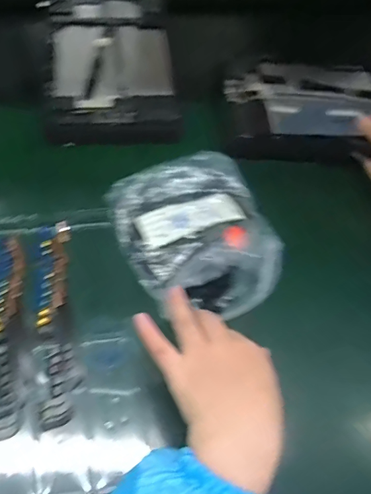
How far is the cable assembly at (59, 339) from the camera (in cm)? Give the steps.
Edge pixels: (51, 227), (59, 428)
Real span ≈ 17.9 cm
Span in the image = sqrt((59 - 51)^2 + (428 - 227)^2) = 201 px
Focal length ≈ 440 px
Depth = focal length * real span / span in the image = 440 * 17.9 / 201 = 39.2 cm
